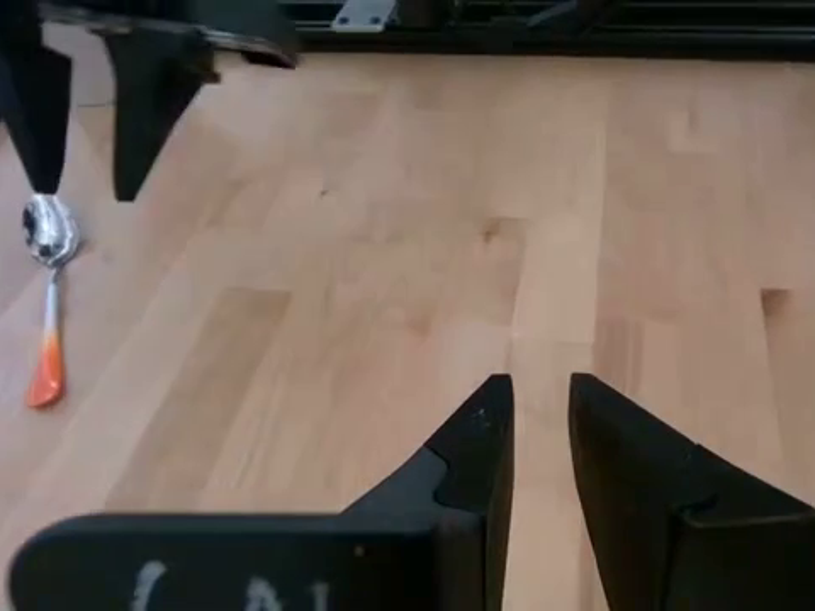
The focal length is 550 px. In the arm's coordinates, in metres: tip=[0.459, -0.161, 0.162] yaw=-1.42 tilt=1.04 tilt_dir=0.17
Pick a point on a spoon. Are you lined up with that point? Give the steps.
Spoon: at (53, 240)
Going straight down, the gripper lands at: (526, 598)
Offset right in the picture ~ -0.319 m
Offset up in the picture ~ 0.224 m
Picture right, in the arm's axes = (cos(yaw), sin(yaw)) = (cos(-1.42), sin(-1.42)) = (0.150, -0.989)
Picture up, in the arm's axes = (-sin(yaw), cos(yaw)) = (0.989, 0.150)
Move = offset right * picture right + offset up * picture up = -0.319 * (0.150, -0.989) + 0.224 * (0.989, 0.150) = (0.174, 0.349) m
Target = tip + move = (0.459, -0.161) + (0.174, 0.349) = (0.633, 0.188) m
Length of the move = sqrt(0.174**2 + 0.349**2) = 0.390 m
Lined up (within 0.02 m)? 0.390 >= 0.02, so no
